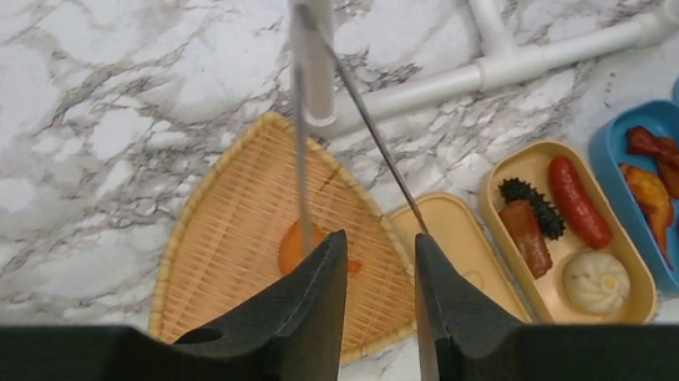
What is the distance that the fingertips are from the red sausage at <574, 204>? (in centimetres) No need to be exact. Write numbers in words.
Thirty-five centimetres

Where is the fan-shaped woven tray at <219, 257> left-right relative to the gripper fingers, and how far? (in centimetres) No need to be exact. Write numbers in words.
Left fifteen centimetres

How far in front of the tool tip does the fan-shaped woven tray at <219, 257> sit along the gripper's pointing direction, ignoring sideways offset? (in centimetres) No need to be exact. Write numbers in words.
Fourteen centimetres

